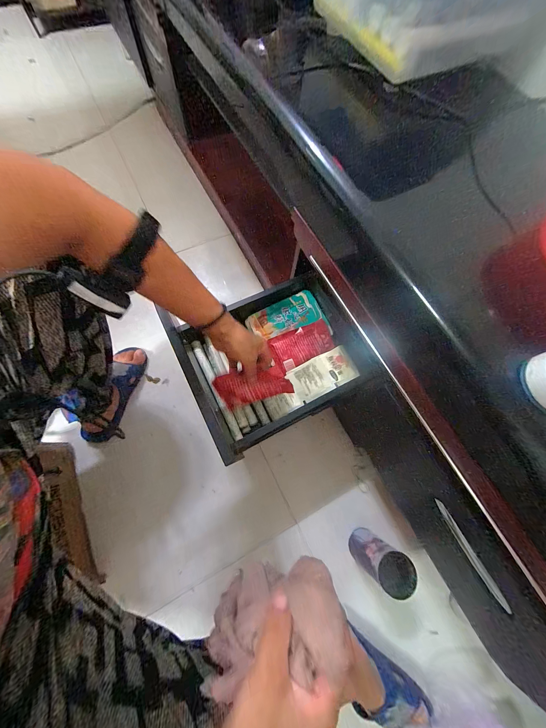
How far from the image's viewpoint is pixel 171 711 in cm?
28.7

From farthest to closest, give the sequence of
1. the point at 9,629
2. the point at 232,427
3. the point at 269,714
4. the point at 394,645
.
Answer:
the point at 394,645
the point at 232,427
the point at 9,629
the point at 269,714

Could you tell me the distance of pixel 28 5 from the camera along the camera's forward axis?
1.223m

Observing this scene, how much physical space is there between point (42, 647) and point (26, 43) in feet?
7.180

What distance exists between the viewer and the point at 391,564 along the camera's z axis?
44.5 cm

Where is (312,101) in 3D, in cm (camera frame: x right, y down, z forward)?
(6.7, -44.1, 42.9)

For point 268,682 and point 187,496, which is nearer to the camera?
point 268,682

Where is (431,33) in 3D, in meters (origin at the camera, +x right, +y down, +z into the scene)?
(0.200, -0.417, 0.322)

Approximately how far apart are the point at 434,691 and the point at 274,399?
632 millimetres

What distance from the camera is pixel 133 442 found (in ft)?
2.010

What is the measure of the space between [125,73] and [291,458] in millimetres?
1791

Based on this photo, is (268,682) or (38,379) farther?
(38,379)

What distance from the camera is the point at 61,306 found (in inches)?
13.64

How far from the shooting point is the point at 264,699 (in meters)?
0.190

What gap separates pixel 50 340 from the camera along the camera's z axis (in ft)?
1.146

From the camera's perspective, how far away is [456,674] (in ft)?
1.641

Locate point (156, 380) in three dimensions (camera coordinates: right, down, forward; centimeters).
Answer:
(-30.0, 4.3, 65.7)

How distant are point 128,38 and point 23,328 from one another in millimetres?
1673

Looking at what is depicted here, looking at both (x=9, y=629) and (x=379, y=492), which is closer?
(x=9, y=629)

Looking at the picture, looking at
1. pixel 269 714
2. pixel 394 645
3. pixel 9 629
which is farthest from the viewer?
pixel 394 645

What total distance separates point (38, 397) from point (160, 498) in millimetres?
366

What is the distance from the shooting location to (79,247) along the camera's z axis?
23.4cm

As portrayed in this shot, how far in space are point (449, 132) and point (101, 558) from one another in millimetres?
974
